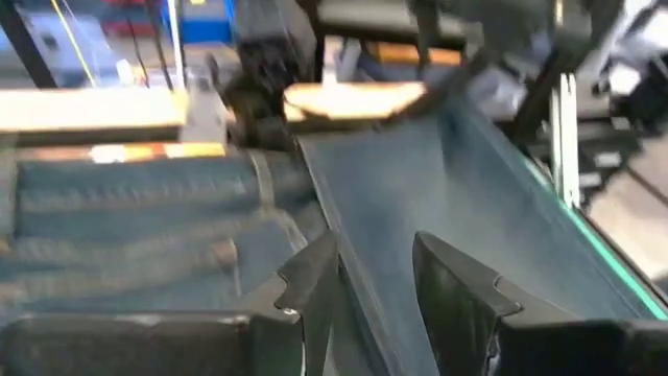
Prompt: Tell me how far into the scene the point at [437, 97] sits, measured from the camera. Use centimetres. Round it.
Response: 38 centimetres.

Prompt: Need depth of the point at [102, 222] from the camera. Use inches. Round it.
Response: 10 inches.

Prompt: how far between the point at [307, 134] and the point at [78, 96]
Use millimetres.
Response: 299 millimetres.

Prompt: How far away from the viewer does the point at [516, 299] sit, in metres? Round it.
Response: 0.06 metres.

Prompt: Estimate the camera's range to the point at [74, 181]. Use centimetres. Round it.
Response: 27 centimetres.

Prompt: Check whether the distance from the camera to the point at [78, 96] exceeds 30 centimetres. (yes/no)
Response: Yes.

